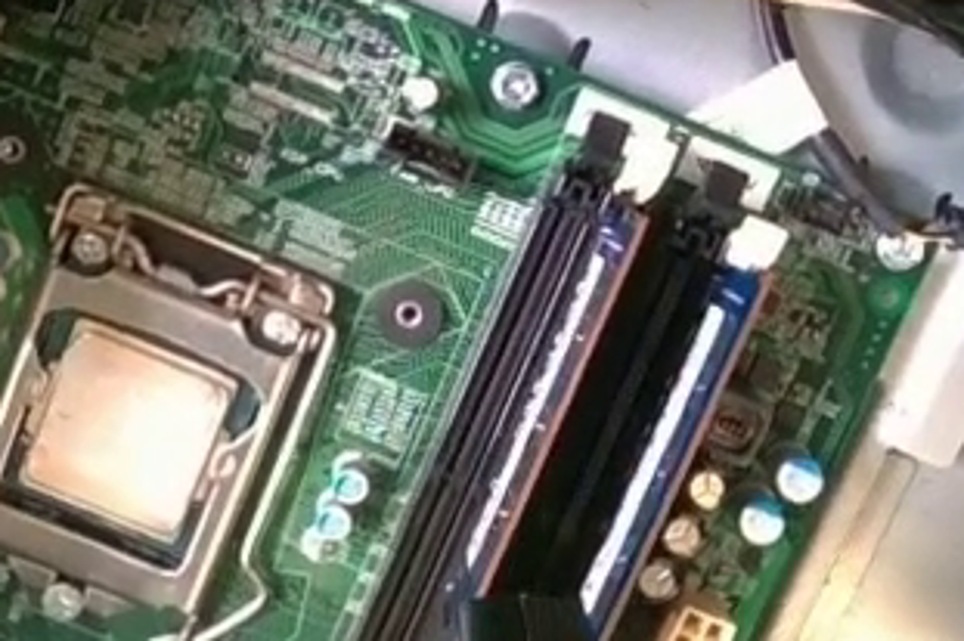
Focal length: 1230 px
A grasp on the processor socket located at column 128, row 447 requires a jaw opening of about 50 mm.
The processor socket located at column 128, row 447 appears at a camera distance of 214 mm.
